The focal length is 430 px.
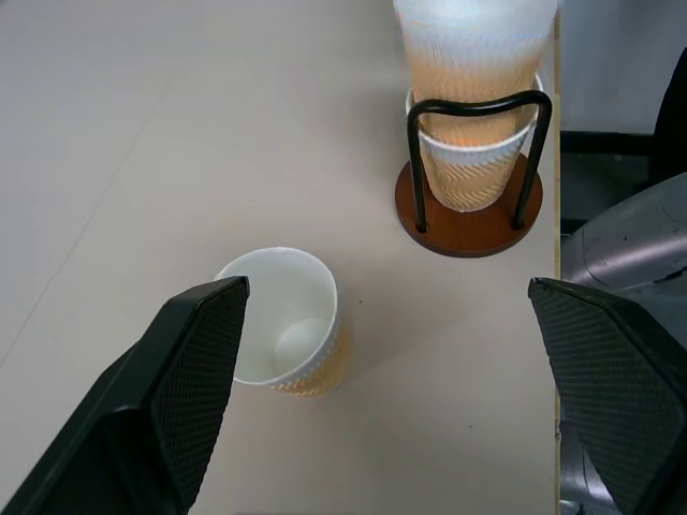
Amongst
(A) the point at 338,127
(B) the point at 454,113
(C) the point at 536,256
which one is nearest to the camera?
(B) the point at 454,113

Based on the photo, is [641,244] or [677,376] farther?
[641,244]

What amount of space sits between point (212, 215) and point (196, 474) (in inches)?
12.30

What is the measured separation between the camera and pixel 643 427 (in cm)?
6.6

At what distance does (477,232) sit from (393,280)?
6.7cm

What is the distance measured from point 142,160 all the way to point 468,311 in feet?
1.112

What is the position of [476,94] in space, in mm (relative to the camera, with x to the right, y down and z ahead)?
(63, -78, 200)

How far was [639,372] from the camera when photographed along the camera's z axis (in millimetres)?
67

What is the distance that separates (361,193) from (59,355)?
274 millimetres

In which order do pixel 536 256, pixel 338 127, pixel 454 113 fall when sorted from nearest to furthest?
pixel 454 113, pixel 536 256, pixel 338 127

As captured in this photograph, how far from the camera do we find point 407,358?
27.3 centimetres

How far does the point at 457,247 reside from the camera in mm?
292

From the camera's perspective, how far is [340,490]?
0.798ft

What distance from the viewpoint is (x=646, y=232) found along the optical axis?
39.3cm

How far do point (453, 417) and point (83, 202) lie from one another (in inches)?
15.11

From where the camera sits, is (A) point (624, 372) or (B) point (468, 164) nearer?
(A) point (624, 372)

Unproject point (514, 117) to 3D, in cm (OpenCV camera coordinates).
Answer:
(8.8, -7.4, 21.8)

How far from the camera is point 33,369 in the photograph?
0.331 metres

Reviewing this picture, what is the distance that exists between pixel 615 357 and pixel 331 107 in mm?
361

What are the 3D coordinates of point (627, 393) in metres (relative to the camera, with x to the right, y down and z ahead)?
(0.047, 0.022, 0.070)

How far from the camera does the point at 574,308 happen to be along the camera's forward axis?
86 mm

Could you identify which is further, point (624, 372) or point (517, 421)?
point (517, 421)

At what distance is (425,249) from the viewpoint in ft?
1.010
